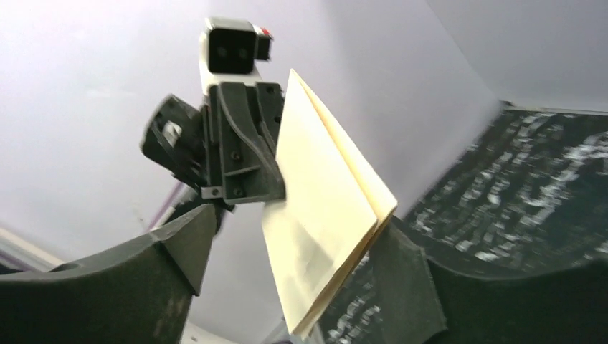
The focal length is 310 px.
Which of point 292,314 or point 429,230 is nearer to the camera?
point 292,314

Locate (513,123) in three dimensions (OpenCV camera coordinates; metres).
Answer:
(0.489, -0.121, 0.720)

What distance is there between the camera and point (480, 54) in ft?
2.415

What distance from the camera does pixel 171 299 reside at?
0.099 metres

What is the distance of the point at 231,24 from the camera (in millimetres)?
262

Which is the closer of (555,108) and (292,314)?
(292,314)

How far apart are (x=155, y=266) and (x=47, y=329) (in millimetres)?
34

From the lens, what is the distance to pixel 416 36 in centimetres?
73.9

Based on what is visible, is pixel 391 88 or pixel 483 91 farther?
pixel 483 91

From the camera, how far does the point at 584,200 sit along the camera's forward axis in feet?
1.599

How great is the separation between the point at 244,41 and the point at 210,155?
4.04 inches

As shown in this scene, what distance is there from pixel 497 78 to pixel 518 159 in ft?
0.775

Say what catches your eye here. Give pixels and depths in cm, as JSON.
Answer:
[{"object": "letter", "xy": [323, 216], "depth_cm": 13.9}]

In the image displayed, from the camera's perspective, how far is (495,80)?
767 millimetres

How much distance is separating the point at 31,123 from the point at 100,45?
0.219m

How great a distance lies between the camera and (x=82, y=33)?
61.5 centimetres

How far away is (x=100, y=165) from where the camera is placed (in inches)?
26.81

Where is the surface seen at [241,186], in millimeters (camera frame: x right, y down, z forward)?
(-50, 9, 246)
